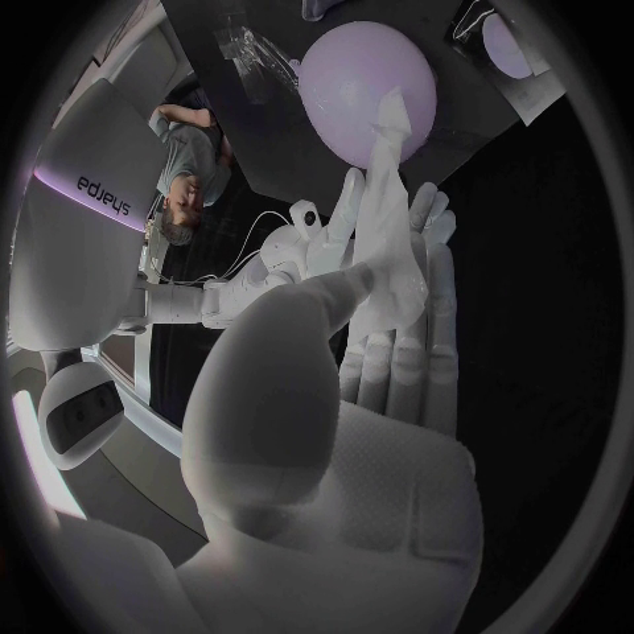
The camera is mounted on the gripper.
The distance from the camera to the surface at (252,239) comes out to 45.8 inches.
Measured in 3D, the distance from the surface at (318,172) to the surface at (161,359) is 57.9 inches.
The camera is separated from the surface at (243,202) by 44.8 inches.
